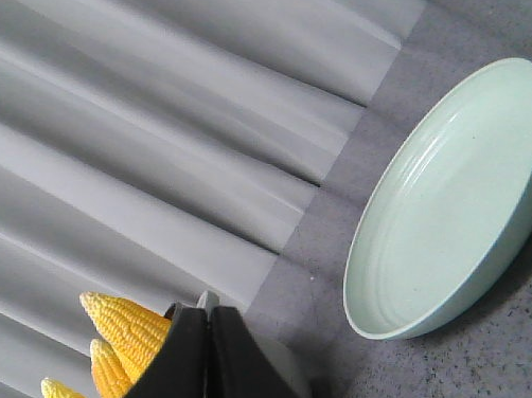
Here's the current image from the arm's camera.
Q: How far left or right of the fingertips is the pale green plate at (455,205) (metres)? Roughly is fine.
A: 0.17 metres right
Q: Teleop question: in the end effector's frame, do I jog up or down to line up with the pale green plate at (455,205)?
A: Down
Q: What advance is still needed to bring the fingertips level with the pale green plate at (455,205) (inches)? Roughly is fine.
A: Around 9 inches
